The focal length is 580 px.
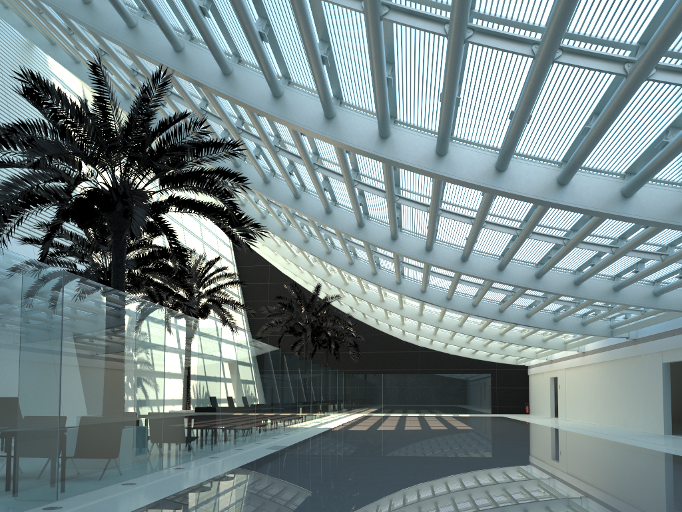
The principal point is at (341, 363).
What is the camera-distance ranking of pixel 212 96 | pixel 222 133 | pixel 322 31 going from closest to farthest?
pixel 322 31 < pixel 212 96 < pixel 222 133

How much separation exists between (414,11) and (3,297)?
5206mm

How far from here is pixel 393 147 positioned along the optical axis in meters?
9.23

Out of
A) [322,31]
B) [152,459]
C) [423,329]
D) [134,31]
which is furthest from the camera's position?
[423,329]

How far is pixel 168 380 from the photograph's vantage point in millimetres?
9659

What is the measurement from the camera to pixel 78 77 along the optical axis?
654 inches

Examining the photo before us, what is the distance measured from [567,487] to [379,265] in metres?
14.6

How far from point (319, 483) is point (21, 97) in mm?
17593

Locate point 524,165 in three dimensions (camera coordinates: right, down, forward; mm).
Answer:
(2836, -3065, 8974)

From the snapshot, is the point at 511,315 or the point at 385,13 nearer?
the point at 385,13

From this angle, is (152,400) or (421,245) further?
(421,245)

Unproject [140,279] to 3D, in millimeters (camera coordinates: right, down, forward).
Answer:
(-5956, -2532, 17281)

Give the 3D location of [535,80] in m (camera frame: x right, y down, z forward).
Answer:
(2.16, -3.14, 6.43)

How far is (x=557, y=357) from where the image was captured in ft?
102

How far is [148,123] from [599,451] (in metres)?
11.5

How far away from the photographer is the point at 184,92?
12018 mm

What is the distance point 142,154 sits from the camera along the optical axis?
30.0 feet

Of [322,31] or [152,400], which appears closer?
[322,31]

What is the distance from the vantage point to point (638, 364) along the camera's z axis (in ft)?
66.4

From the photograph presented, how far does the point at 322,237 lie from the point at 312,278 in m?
13.8

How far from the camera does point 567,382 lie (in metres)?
29.3

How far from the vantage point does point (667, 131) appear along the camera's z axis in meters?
7.47

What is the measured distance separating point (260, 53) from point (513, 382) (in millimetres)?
33625
